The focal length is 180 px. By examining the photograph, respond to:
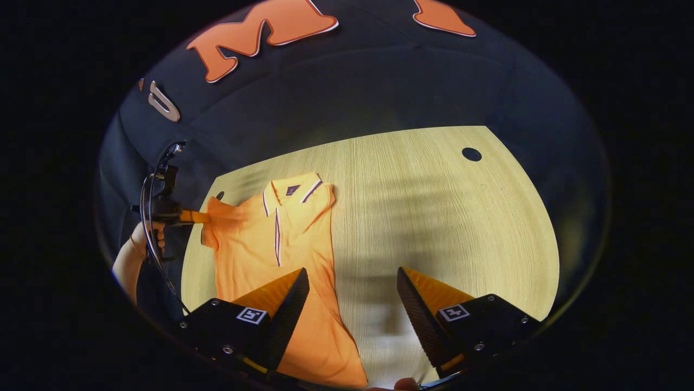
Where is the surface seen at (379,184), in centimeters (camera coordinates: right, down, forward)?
(6.8, -3.8, 37.0)

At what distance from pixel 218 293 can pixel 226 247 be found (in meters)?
0.151

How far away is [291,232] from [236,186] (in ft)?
1.228

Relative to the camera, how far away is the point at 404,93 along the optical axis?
1.095 feet

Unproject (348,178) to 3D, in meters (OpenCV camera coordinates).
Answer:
(0.000, -0.058, 0.407)

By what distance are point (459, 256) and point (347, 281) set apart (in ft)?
0.634

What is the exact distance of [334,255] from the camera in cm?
30.2

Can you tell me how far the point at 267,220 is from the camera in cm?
38.9

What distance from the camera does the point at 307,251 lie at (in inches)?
12.40

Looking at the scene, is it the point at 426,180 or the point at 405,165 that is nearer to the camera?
the point at 426,180

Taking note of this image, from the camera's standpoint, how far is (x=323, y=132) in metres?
0.479

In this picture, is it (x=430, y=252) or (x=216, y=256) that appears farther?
(x=216, y=256)

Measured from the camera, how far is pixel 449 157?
0.361 m

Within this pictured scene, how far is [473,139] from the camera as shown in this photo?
14.67 inches

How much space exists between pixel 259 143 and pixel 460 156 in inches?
23.34

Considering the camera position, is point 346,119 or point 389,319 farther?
point 346,119

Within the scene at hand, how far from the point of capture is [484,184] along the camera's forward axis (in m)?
0.289

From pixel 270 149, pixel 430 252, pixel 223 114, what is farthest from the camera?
pixel 270 149

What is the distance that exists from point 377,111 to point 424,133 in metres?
0.156

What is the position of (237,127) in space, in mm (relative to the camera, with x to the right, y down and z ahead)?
(-343, -255, 414)

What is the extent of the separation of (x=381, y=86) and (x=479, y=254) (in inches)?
17.32

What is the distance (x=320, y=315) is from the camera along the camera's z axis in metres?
0.230

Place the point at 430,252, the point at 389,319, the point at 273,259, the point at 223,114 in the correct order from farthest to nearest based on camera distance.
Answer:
the point at 223,114
the point at 273,259
the point at 430,252
the point at 389,319
